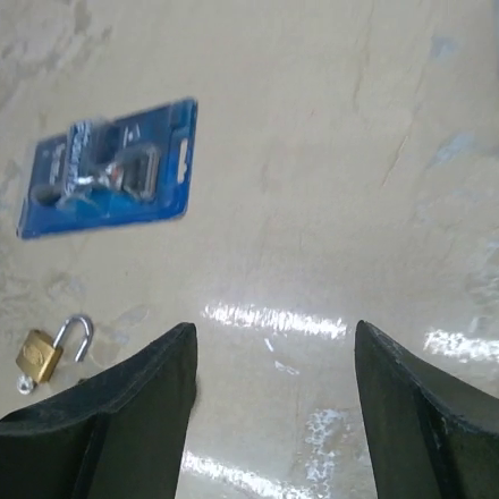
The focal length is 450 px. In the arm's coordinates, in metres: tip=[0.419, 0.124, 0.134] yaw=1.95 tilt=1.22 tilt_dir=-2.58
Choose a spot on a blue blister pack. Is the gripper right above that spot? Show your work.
Blue blister pack: pixel (113, 172)
Going straight down, the gripper lands at: (371, 367)
Gap right in the image ≈ -0.194 m
Gap up in the image ≈ 0.161 m
Image right, in the arm's axes = (cos(yaw), sin(yaw)) = (cos(1.95), sin(1.95)) = (-0.370, 0.929)
Image up, in the arm's axes = (-sin(yaw), cos(yaw)) = (-0.929, -0.370)
Move = gap right * image right + gap up * image up = -0.194 * (-0.370, 0.929) + 0.161 * (-0.929, -0.370) = (-0.078, -0.240) m
Goal = tip + move = (0.419, 0.124) + (-0.078, -0.240) = (0.341, -0.116) m
Distance to move = sqrt((-0.078)^2 + (-0.240)^2) = 0.252 m
Lined up (within 0.02 m)? 0.252 >= 0.02, so no
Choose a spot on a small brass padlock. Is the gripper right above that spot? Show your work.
Small brass padlock: pixel (40, 352)
Going straight down, the gripper lands at: (371, 367)
Gap right in the image ≈ -0.268 m
Gap up in the image ≈ 0.023 m
Image right, in the arm's axes = (cos(yaw), sin(yaw)) = (cos(1.95), sin(1.95)) = (-0.370, 0.929)
Image up, in the arm's axes = (-sin(yaw), cos(yaw)) = (-0.929, -0.370)
Move = gap right * image right + gap up * image up = -0.268 * (-0.370, 0.929) + 0.023 * (-0.929, -0.370) = (0.078, -0.257) m
Goal = tip + move = (0.419, 0.124) + (0.078, -0.257) = (0.497, -0.133) m
Distance to move = sqrt(0.078^2 + (-0.257)^2) = 0.269 m
Lined up (within 0.02 m)? 0.269 >= 0.02, so no
